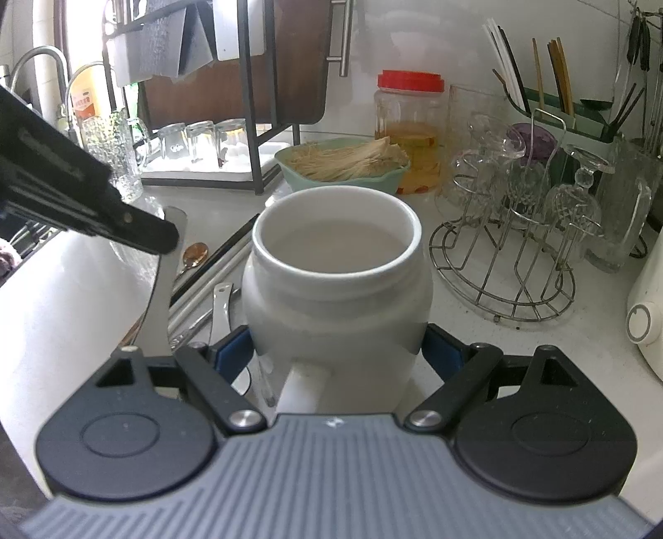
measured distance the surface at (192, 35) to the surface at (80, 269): 355 mm
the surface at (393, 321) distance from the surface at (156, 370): 75 mm
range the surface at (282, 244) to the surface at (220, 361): 55 mm
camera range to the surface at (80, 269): 291 mm
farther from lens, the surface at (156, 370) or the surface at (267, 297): the surface at (267, 297)
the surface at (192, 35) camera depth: 319 mm
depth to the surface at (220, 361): 92 mm
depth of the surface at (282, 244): 126 mm
